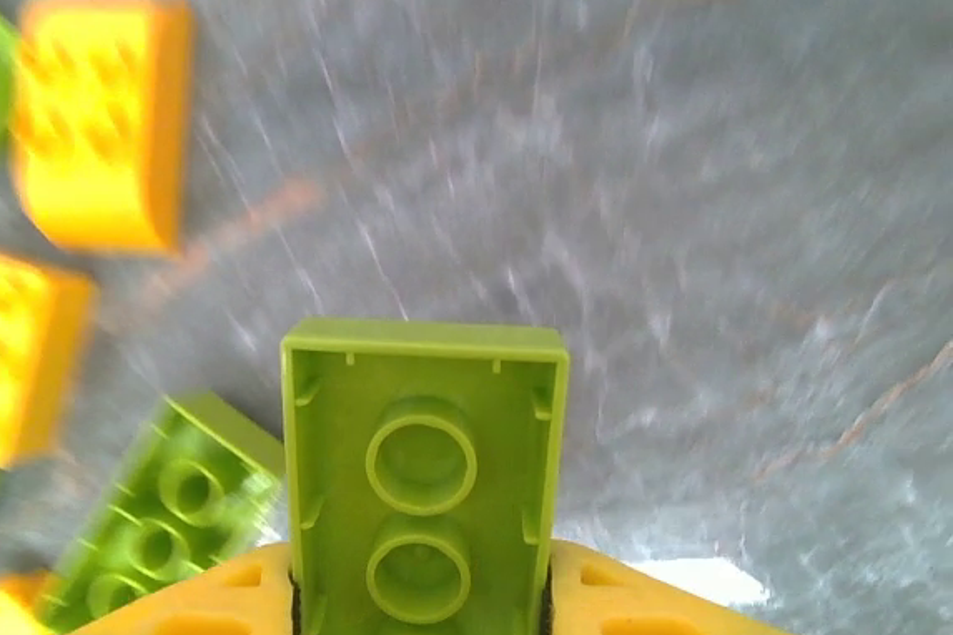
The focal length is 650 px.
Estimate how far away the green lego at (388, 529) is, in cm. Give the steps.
True size ≈ 3.0 cm
Endpoints: (293, 529), (549, 529)
Apparent size = 549 - 293 = 256 px
Depth = focal length * true size / apparent size = 650 * 3.0 / 256 = 7.6 cm
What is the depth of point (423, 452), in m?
0.080
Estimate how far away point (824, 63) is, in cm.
14.4
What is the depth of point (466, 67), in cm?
15.6
